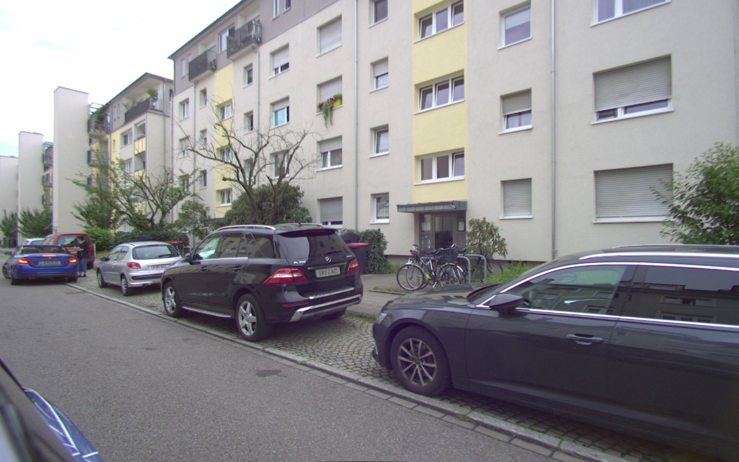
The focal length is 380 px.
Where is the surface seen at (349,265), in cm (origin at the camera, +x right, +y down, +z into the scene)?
(-24, 58, 635)

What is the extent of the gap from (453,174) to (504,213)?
2.47 meters

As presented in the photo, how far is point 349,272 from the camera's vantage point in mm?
6353

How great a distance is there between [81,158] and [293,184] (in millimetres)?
33104

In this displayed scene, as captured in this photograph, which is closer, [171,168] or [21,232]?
[171,168]

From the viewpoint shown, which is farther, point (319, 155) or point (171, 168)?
point (171, 168)

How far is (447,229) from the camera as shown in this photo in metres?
16.9

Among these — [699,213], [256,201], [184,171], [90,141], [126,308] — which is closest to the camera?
[699,213]

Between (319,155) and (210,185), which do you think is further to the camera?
(210,185)

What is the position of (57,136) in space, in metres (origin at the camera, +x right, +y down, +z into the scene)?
(-30.80, -9.17, 38.66)

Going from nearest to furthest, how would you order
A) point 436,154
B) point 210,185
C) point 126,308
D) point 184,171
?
point 126,308 < point 436,154 < point 210,185 < point 184,171

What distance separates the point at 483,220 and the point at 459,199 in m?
1.16

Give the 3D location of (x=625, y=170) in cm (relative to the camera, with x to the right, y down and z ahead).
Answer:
(721, -158, 1058)

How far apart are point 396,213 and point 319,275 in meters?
9.91

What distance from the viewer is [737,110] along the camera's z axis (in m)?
8.96

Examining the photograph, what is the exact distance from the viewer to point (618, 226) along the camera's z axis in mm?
10472

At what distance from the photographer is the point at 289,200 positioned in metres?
17.0

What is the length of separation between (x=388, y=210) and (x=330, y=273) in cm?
988

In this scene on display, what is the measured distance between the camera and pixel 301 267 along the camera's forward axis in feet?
18.9

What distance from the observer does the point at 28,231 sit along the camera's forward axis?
45.4 metres

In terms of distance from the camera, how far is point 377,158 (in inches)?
636

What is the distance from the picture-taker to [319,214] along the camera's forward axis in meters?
18.8

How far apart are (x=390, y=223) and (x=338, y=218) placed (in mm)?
3193
